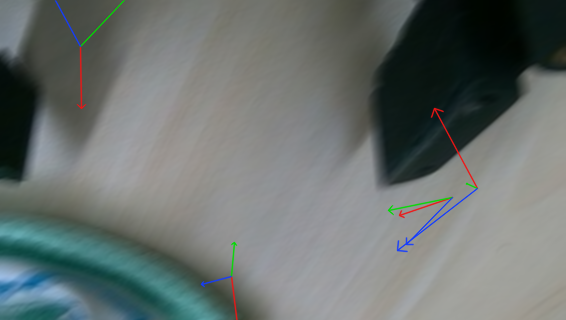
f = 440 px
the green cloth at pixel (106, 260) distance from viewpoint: 0.106 m
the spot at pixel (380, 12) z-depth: 0.102 m
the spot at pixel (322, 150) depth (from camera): 0.109 m
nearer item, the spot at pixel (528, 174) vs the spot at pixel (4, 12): the spot at pixel (4, 12)
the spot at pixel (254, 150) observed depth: 0.108 m
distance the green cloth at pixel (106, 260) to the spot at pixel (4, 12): 0.063 m
